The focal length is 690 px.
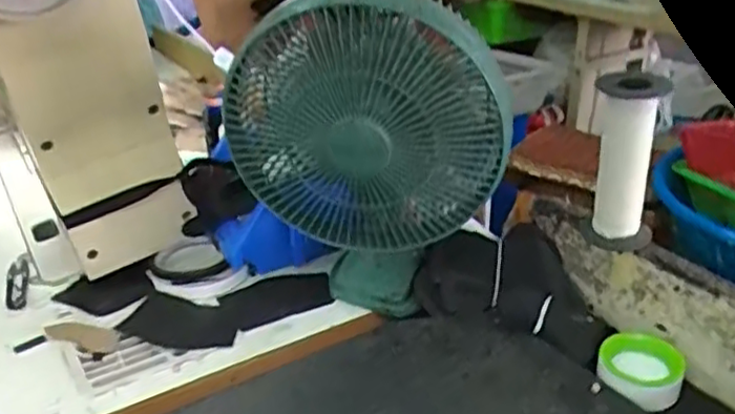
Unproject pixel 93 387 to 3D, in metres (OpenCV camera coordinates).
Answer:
(-0.240, 0.158, 0.604)

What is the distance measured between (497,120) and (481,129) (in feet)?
0.05

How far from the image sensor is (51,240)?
2.725 feet

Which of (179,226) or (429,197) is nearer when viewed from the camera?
(429,197)

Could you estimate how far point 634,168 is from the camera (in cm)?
54.6

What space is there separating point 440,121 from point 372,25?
0.294 ft

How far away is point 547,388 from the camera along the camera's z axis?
55.2 centimetres

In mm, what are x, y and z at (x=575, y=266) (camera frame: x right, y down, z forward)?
(197, 56, 652)

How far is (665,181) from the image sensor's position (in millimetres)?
1269

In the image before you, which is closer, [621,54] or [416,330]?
[416,330]

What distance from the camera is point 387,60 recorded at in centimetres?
49.2

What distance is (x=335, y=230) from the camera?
0.62 meters

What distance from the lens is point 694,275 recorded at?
0.55m

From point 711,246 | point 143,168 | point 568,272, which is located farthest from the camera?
point 711,246

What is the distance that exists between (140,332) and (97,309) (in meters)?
0.08

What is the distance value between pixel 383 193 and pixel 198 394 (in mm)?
239

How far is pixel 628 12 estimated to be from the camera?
5.728 feet

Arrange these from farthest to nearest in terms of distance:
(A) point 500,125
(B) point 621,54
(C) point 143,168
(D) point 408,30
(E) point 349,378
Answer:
(B) point 621,54, (C) point 143,168, (E) point 349,378, (A) point 500,125, (D) point 408,30

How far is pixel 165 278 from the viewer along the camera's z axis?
0.72 meters

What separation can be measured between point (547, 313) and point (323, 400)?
0.21m

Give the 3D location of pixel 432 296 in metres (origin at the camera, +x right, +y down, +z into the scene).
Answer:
(0.062, 0.086, 0.663)

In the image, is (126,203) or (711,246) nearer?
(126,203)

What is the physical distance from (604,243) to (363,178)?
0.722ft
